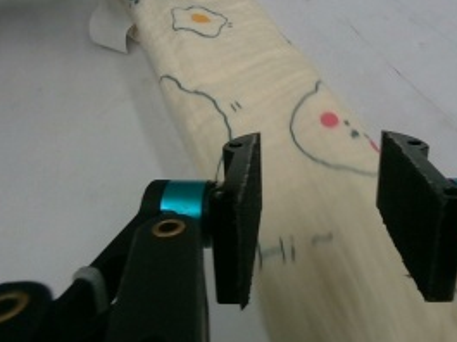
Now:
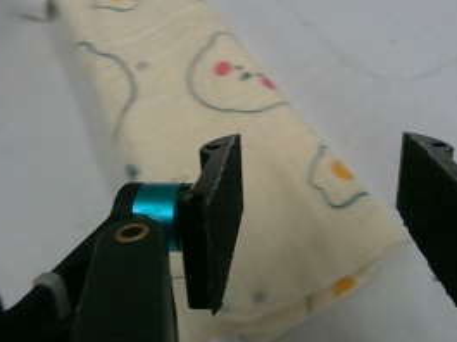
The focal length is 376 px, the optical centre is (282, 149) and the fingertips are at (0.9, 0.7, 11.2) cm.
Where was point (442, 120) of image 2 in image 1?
out of view
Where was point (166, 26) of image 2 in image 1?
[257, 65]
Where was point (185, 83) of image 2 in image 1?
[288, 132]
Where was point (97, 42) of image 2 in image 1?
[184, 76]
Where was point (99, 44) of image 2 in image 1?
[186, 78]
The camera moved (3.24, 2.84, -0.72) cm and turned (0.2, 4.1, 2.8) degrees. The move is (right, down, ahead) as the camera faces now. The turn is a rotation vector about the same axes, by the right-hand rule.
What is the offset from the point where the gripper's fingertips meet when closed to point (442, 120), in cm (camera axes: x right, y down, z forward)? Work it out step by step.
Same point in image 1: out of view, so can't triangulate
Depth ≈ 16.2 cm
Right of the camera = (x − centre x) × depth ÷ focal length = (442 − 282) × 16.2 ÷ 376 = 6.9 cm
Down from the camera = (y − centre y) × depth ÷ focal length = (120 − 149) × 16.2 ÷ 376 = -1.2 cm
Offset = (right, down, depth) − fingertips = (6.9, -1.2, 16.2) − (0.9, 0.7, 11.2) = (6.0, -1.9, 5.0) cm
Is that point where the fingertips would close? no
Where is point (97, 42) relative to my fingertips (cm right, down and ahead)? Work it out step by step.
Same point in image 1: (184, 76)
Lens distortion: small
Without the rotation = (184, 76) rotated by (-0.2, -4.1, -2.8) degrees = (151, 81)
Shift in x = 151 − 97 = 54 px
Pixels from centre = 151 − 282 = -131 px
Depth = (focal length × move right − pixels from centre × move ahead) ÷ shift = (376 × 3.24 − (-131) × (-0.72)) ÷ 54 = (1218.24 − 94.32) ÷ 54 = 1123.92 ÷ 54 = 20.8 cm
Right of the camera = (x − centre x) × depth ÷ focal length = (97 − 282) × 20.8 ÷ 376 = -10.2 cm
Down from the camera = (y − centre y) × depth ÷ focal length = (42 − 149) × 20.8 ÷ 376 = -5.9 cm
Offset = (right, down, depth) − fingertips = (-10.2, -5.9, 20.8) − (0.9, 0.7, 11.2) = (-11.1, -6.6, 9.6) cm
Is that point where the fingertips would close? no
